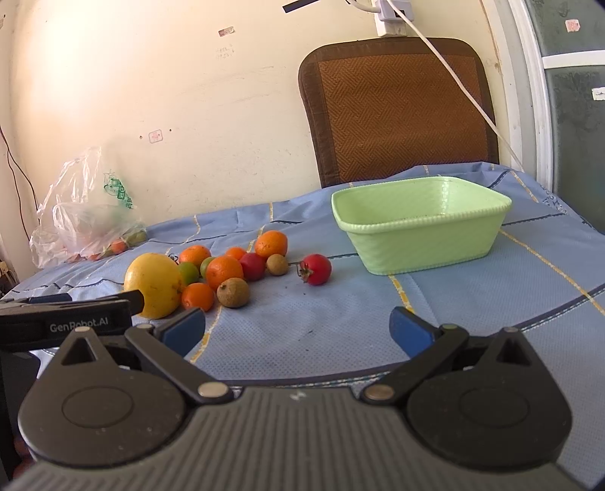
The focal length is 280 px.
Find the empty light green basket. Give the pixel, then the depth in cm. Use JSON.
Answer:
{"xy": [424, 227], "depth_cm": 20.4}

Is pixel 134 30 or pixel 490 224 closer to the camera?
pixel 490 224

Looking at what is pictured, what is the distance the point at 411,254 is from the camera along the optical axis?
0.221m

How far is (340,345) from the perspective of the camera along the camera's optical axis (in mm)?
175

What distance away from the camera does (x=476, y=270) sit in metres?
0.211

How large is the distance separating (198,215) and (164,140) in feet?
0.579

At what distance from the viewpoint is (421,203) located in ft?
1.137

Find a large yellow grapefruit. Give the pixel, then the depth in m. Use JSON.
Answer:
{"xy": [154, 284], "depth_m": 0.223}

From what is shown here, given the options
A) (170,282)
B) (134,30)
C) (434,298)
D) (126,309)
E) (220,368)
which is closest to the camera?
(126,309)

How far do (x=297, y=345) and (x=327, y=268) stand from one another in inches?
3.25

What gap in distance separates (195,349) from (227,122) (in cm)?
43.4

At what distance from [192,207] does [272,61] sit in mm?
336

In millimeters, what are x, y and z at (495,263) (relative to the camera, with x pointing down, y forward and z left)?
(19, 211, -183)

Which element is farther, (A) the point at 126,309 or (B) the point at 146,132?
(B) the point at 146,132

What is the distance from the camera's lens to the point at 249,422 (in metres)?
0.047

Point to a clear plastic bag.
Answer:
(83, 219)

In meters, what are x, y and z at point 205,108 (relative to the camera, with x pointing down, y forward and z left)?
(-0.260, 0.484, 0.174)

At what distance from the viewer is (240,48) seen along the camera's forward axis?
434 mm

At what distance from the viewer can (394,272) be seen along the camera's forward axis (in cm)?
23.7

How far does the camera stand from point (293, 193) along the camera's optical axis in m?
0.539
